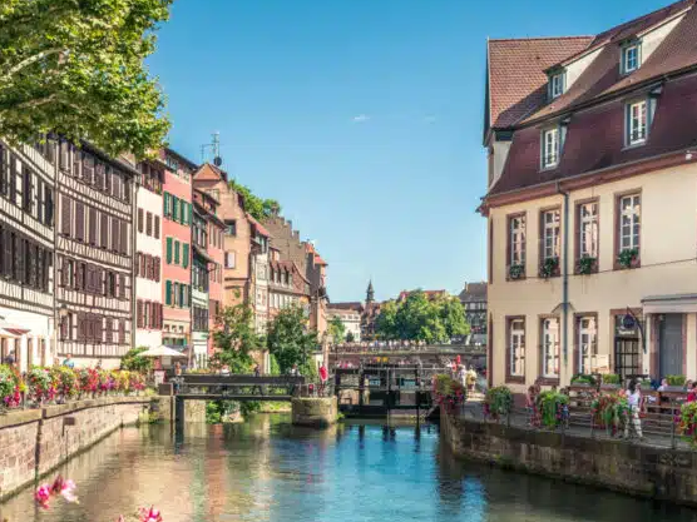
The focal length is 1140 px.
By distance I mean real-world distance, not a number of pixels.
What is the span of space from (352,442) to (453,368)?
1160 cm

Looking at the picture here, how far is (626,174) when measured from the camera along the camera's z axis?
2967cm

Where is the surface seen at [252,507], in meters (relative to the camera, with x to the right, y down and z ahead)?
(-1.93, 4.97, 22.58)

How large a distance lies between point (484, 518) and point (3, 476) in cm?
924

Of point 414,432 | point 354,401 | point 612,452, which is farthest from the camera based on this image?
point 354,401

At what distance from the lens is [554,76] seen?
117 feet

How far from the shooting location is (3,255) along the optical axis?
106 ft

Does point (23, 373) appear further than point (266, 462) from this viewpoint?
No

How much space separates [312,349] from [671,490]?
4374cm

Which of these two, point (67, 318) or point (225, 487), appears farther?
point (67, 318)

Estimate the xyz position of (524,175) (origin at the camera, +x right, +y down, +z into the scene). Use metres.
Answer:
(5.14, -2.49, 34.33)

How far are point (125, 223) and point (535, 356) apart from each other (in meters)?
25.2

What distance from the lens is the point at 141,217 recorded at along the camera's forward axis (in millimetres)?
55412

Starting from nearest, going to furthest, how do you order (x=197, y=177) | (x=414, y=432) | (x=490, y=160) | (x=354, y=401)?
(x=490, y=160) → (x=414, y=432) → (x=354, y=401) → (x=197, y=177)

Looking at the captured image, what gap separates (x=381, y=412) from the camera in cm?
5305

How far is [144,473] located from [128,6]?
13.2 m

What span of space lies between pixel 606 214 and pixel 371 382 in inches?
1217

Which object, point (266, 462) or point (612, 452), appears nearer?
point (612, 452)

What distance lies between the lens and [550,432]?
88.1 feet

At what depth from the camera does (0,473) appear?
21.1 meters

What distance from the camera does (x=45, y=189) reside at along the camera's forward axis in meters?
39.5

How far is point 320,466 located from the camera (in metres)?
31.8

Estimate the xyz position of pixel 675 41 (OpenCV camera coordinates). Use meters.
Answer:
(8.60, -5.79, 31.49)
